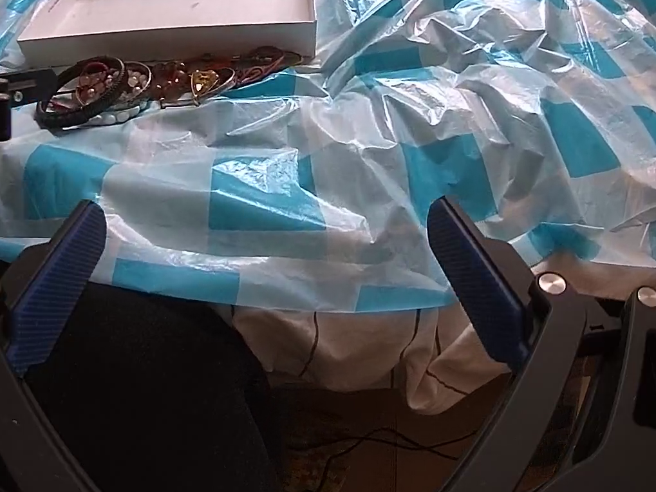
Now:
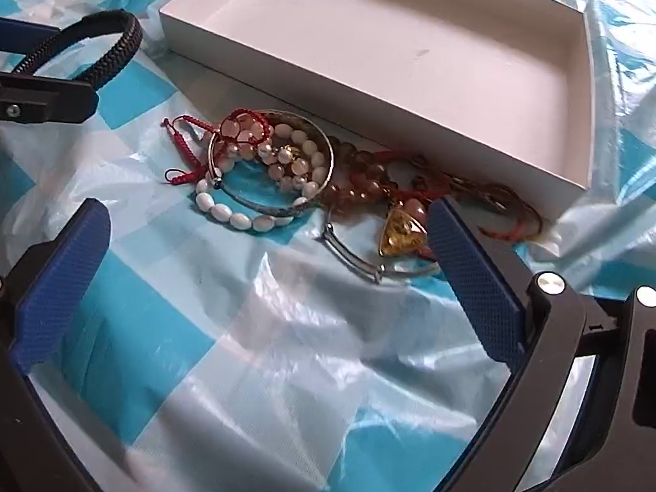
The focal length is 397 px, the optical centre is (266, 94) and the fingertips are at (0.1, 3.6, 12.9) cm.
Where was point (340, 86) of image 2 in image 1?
[148, 31]
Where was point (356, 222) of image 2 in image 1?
[178, 98]
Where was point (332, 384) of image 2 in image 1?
[195, 158]
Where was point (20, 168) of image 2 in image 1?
out of view
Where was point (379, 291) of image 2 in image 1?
[200, 107]
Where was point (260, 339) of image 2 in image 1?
[145, 156]
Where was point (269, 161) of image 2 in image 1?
[114, 87]
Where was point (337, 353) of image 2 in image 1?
[191, 147]
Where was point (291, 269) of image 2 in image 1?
[148, 121]
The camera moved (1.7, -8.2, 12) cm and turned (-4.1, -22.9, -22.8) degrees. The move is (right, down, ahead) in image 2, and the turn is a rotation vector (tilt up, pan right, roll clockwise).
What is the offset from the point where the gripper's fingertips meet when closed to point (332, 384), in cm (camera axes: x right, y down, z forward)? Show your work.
In image 1: (195, 158)
Lens distortion: too large to triangulate
Depth ≈ 11.1 cm
Right of the camera ≈ 2.3 cm
Down from the camera ≈ 10.3 cm
From the fingertips = (right, down, depth) - fingertips = (2.3, 10.3, 11.1) - (0.1, 3.6, 12.9) = (2.2, 6.7, -1.8) cm
Would closing now pinch that exact spot? no
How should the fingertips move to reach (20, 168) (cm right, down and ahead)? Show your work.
In image 1: out of view, so can't triangulate
Depth ≈ 16.9 cm
Right of the camera ≈ -12.4 cm
Down from the camera ≈ 3.7 cm
From the fingertips = (right, down, depth) - fingertips = (-12.4, 3.7, 16.9) - (0.1, 3.6, 12.9) = (-12.5, 0.1, 4.0) cm
Would closing now pinch that exact spot? no
